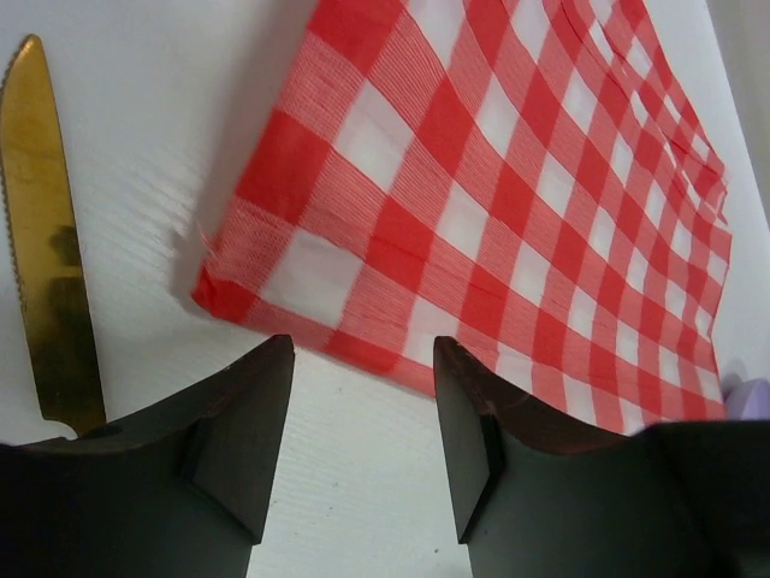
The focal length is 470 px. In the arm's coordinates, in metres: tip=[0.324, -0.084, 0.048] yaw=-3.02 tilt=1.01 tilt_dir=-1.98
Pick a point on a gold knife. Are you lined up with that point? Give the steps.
Gold knife: pixel (39, 204)
Going straight down, the gripper lands at: (304, 331)
Error right in the picture ≈ -0.082 m
Error up in the picture ≈ 0.042 m
Picture right, in the arm's axes = (cos(yaw), sin(yaw)) = (cos(-3.02), sin(-3.02)) = (-0.993, -0.121)
Picture up, in the arm's axes = (-sin(yaw), cos(yaw)) = (0.121, -0.993)
Move = error right · picture right + error up · picture up = -0.082 · (-0.993, -0.121) + 0.042 · (0.121, -0.993) = (0.087, -0.032) m
Target = tip + move = (0.324, -0.084) + (0.087, -0.032) = (0.411, -0.116) m
Distance to move = √(0.087² + (-0.032)²) = 0.093 m
Lined up (within 0.02 m)? 0.093 ≥ 0.02, so no
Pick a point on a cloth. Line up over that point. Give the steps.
Cloth: pixel (490, 174)
Going straight down, the gripper lands at: (304, 331)
Error right in the picture ≈ 0.105 m
Error up in the picture ≈ 0.071 m
Picture right, in the arm's axes = (cos(yaw), sin(yaw)) = (cos(-3.02), sin(-3.02)) = (-0.993, -0.121)
Picture up, in the arm's axes = (-sin(yaw), cos(yaw)) = (0.121, -0.993)
Move = error right · picture right + error up · picture up = 0.105 · (-0.993, -0.121) + 0.071 · (0.121, -0.993) = (-0.096, -0.083) m
Target = tip + move = (0.324, -0.084) + (-0.096, -0.083) = (0.228, -0.167) m
Distance to move = √((-0.096)² + (-0.083)²) = 0.127 m
Lined up to begin with (within 0.02 m)? 0.127 ≥ 0.02, so no
